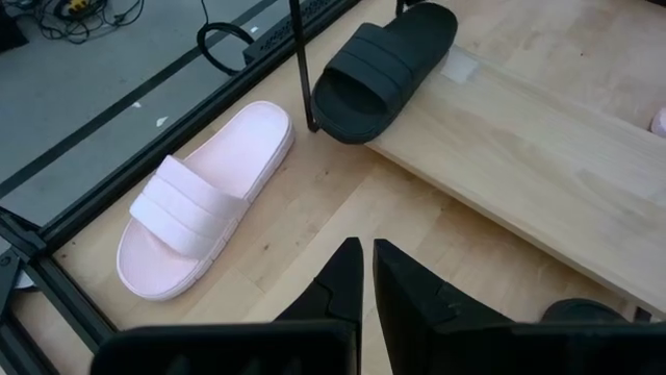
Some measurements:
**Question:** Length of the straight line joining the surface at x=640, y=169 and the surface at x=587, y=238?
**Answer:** 110 mm

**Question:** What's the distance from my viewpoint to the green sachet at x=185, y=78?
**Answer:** No green sachet visible

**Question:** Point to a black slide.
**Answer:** x=384, y=68

